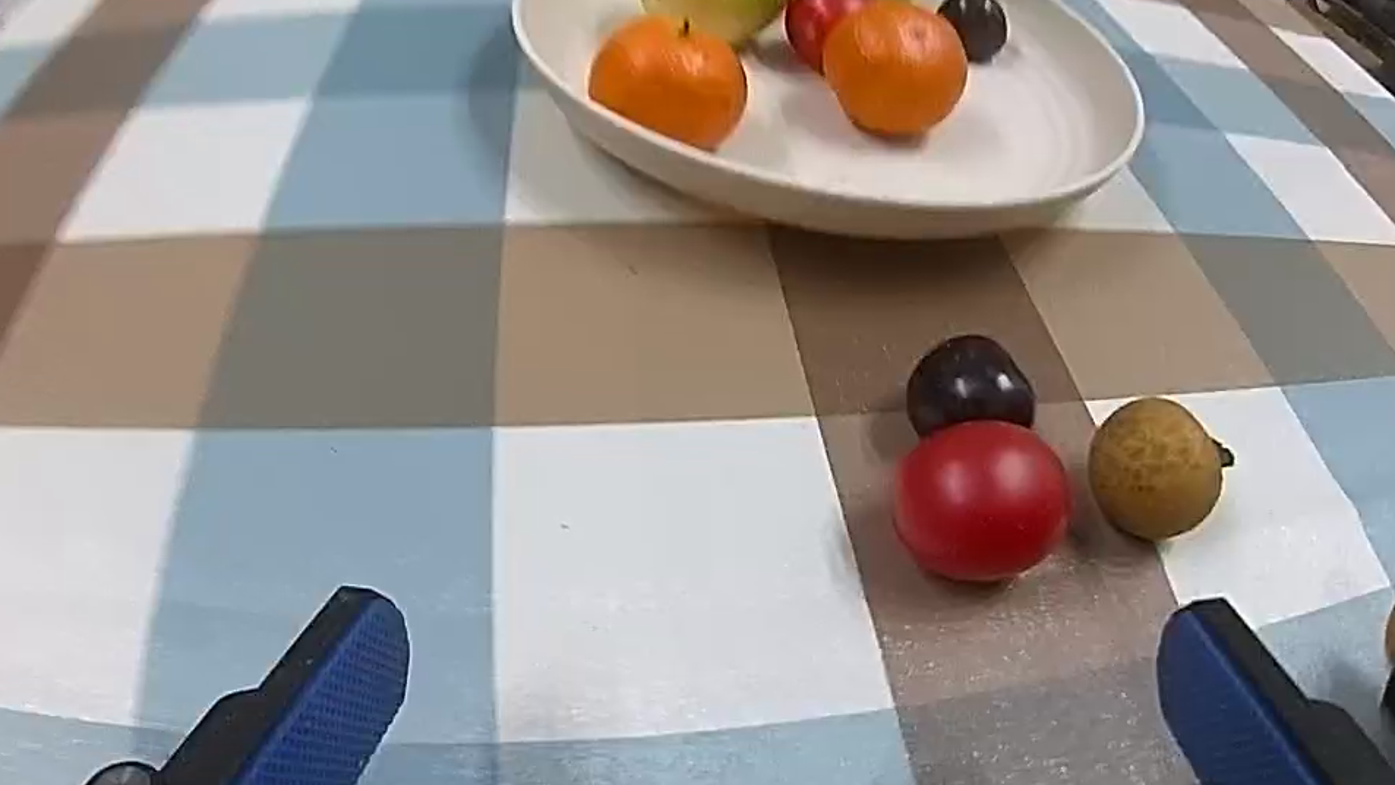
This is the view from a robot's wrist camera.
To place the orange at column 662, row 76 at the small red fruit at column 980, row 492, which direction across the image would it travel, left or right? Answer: right
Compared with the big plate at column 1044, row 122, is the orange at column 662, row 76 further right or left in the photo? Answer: left
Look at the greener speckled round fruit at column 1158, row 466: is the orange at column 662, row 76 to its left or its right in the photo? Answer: left
